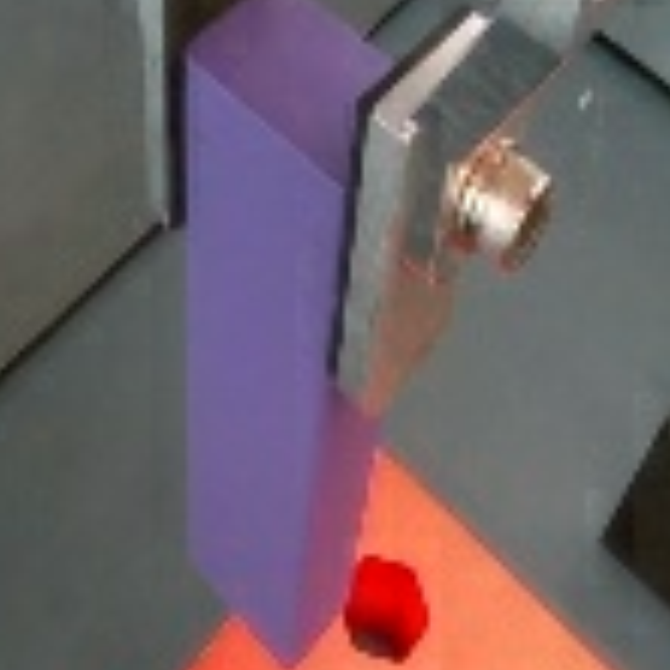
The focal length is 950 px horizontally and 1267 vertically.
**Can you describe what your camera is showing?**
A long purple block sits against a metal gripper finger with a round metal fitting, above an orange surface with a small red object on it and a grey background.

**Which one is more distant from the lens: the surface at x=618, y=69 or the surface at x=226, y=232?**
The surface at x=618, y=69, by depth.

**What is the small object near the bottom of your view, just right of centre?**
A red peg or knob

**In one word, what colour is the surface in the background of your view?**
Grey

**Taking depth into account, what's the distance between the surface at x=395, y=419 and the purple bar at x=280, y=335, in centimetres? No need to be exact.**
Around 32 centimetres.

